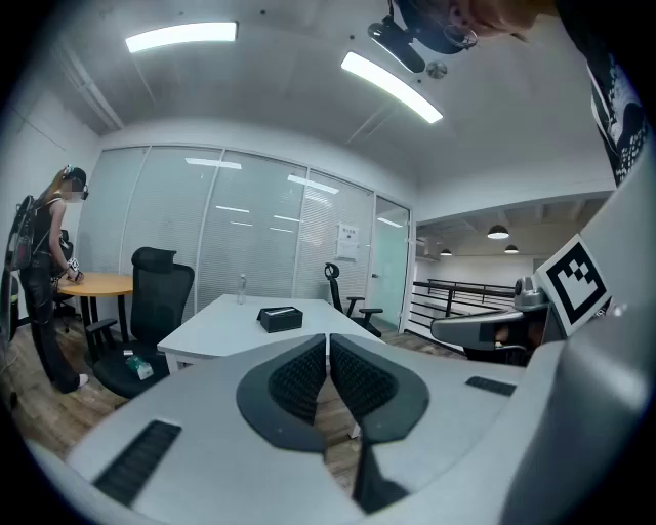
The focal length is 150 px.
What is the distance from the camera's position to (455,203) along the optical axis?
1975 mm

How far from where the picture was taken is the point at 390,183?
2431 millimetres

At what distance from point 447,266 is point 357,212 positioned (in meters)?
3.960

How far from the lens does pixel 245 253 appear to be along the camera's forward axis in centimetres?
159.0

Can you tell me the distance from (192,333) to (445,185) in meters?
3.561

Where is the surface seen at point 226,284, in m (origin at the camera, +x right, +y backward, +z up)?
(-1.080, -1.506, -0.251)

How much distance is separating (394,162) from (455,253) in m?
3.376

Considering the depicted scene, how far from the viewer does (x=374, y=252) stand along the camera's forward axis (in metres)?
2.248

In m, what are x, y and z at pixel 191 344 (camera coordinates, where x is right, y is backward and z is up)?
(-0.521, -0.445, -0.321)

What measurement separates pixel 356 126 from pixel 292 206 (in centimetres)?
197.4

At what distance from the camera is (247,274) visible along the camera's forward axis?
159.6cm

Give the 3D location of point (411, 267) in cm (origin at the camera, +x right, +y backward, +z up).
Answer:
(156.9, -260.8, -10.3)

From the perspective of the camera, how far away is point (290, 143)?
5.864 feet

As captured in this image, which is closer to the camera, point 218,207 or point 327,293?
point 218,207

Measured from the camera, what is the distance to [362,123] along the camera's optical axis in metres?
2.051

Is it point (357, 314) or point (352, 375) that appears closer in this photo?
point (352, 375)

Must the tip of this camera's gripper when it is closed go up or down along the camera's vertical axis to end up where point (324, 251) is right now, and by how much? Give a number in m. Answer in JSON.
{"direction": "up", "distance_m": 0.177}

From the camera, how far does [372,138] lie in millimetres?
2303

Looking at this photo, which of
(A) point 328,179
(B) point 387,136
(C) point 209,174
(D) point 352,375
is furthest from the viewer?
(B) point 387,136

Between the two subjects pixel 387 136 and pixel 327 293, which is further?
pixel 387 136

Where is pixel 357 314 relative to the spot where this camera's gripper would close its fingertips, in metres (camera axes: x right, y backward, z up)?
(0.448, -2.024, -0.707)

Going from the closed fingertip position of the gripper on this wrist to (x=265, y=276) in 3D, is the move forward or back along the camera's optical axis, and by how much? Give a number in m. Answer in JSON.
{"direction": "forward", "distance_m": 1.561}

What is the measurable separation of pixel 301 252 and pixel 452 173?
9.427 feet

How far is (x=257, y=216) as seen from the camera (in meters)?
1.638

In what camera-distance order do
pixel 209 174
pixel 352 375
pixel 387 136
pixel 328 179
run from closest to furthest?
pixel 352 375, pixel 209 174, pixel 328 179, pixel 387 136

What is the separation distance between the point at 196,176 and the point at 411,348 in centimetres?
364.4

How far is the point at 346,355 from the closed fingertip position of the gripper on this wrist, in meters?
0.025
